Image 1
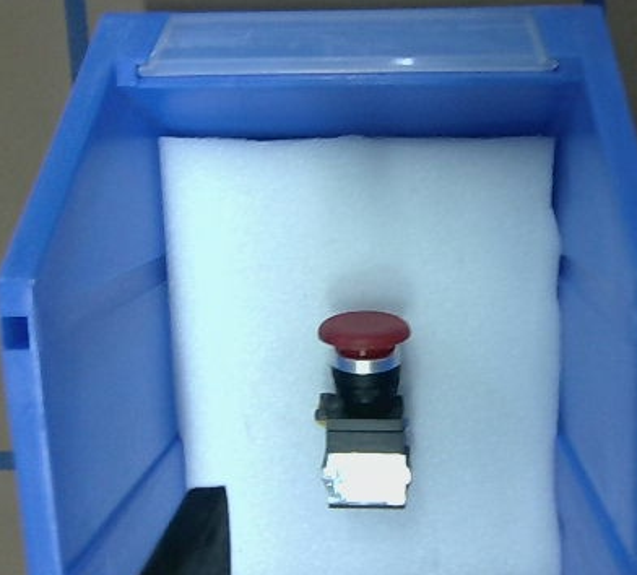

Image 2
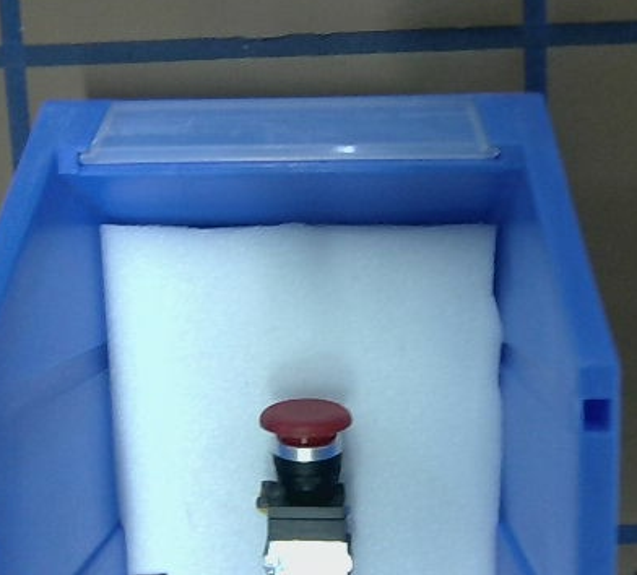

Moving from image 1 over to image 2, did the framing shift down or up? Up.
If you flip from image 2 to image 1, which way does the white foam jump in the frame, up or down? Up.
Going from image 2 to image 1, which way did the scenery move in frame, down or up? Up.
